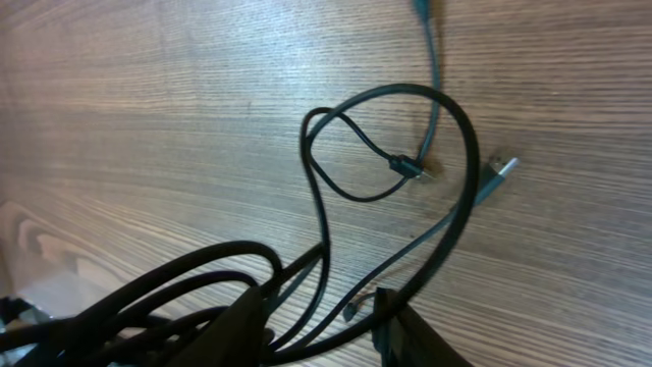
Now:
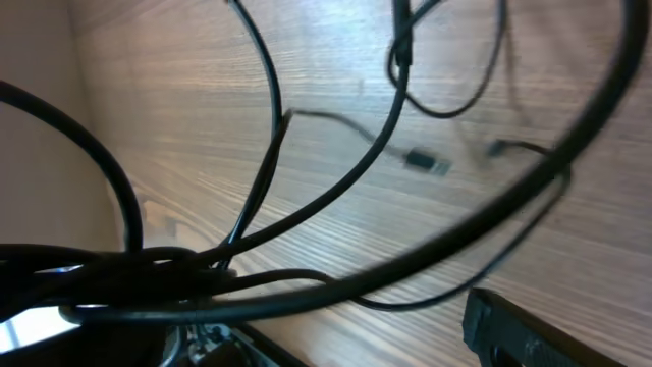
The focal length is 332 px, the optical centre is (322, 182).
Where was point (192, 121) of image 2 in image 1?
[84, 145]
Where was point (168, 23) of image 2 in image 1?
[49, 38]
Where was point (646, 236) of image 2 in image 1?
[499, 244]
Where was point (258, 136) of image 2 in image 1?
[154, 160]
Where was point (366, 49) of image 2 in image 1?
[251, 70]
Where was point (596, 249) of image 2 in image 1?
[464, 259]
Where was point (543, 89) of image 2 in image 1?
[407, 111]
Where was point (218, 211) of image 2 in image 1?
[121, 242]
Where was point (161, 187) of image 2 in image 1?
[57, 218]
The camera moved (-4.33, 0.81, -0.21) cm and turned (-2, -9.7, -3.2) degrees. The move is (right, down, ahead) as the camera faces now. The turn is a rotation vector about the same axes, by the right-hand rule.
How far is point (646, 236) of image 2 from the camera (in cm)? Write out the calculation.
Match in image 1: (499, 244)
Lens distortion: small
Corrected for the turn = (499, 244) rotated by (2, 9.7, 3.2) degrees = (573, 251)
Disparity in x = 573 - 646 = -73 px
Pixels from centre = 573 - 322 = 251 px
Depth = (focal length * move right - pixels from centre * move ahead) / disparity = (332 * (-4.33) - 251 * (-0.21)) / (-73) = (-1437.56 - (-52.71)) / (-73) = -1384.85 / (-73) = 19.0 cm
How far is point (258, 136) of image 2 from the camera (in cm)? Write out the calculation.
Match in image 1: (154, 160)
Lens distortion: small
Corrected for the turn = (154, 160) rotated by (2, 9.7, 3.2) degrees = (221, 143)
Disparity in x = 221 - 258 = -37 px
Pixels from centre = 221 - 322 = -101 px
Depth = (focal length * move right - pixels from centre * move ahead) / disparity = (332 * (-4.33) - (-101) * (-0.21)) / (-37) = (-1437.56 - 21.21) / (-37) = -1458.77 / (-37) = 39.4 cm
